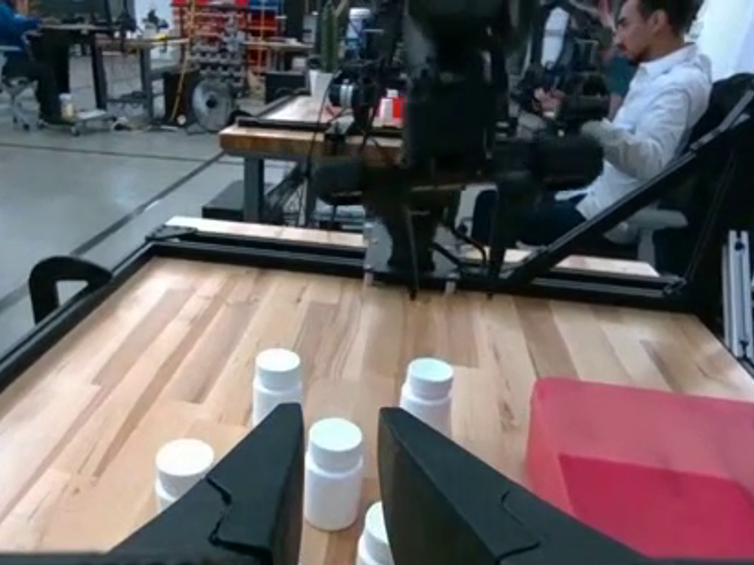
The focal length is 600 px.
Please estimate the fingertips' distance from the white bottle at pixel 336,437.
Approx. 287 millimetres.
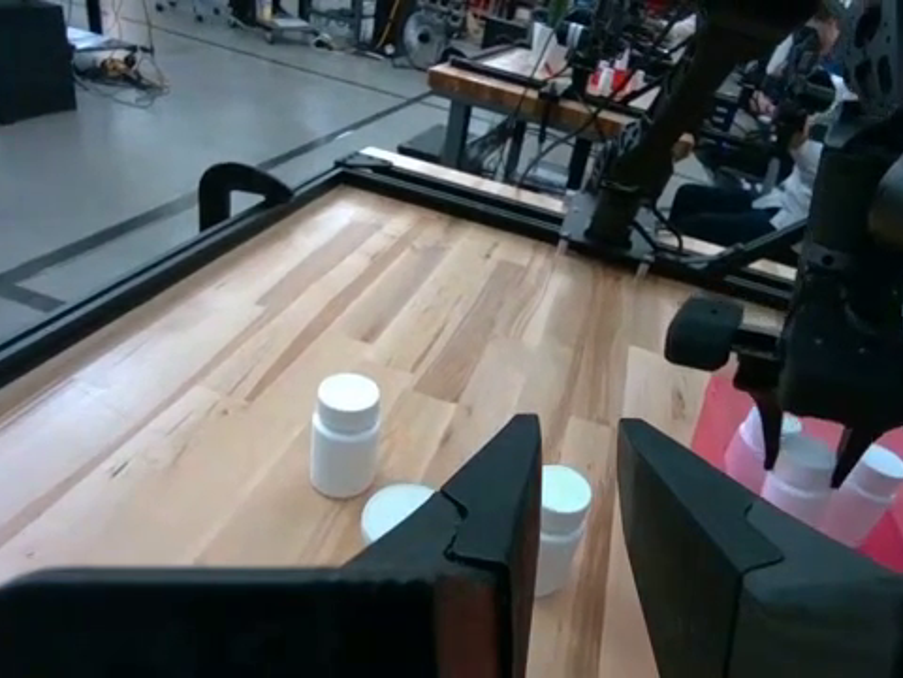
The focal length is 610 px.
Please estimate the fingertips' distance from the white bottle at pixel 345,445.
Approx. 275 millimetres.
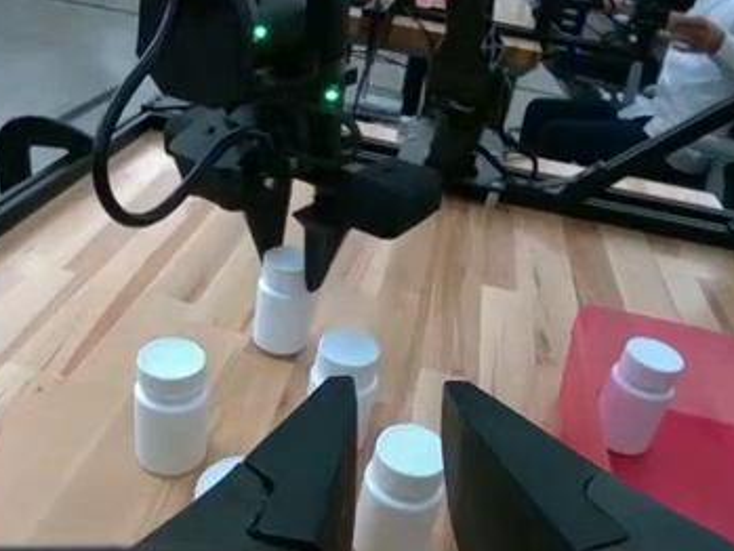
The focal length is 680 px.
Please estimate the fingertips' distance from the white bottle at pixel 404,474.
Approx. 216 millimetres.
